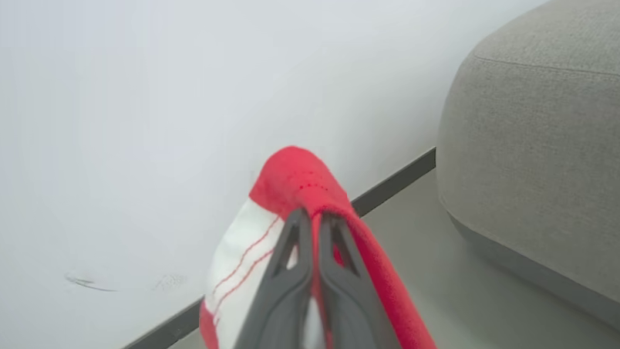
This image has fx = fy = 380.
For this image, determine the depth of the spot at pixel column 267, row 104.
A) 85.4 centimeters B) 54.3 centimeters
B) 54.3 centimeters
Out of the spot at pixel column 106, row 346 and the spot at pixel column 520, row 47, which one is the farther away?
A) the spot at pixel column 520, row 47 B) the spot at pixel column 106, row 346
B) the spot at pixel column 106, row 346
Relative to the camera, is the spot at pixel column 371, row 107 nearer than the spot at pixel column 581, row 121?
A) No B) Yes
A) No
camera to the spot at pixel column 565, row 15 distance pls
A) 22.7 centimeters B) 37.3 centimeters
B) 37.3 centimeters
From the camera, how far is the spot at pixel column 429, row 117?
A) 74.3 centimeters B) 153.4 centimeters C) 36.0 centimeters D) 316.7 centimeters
A) 74.3 centimeters
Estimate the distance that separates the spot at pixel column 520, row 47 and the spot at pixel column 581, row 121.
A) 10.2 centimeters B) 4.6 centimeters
A) 10.2 centimeters
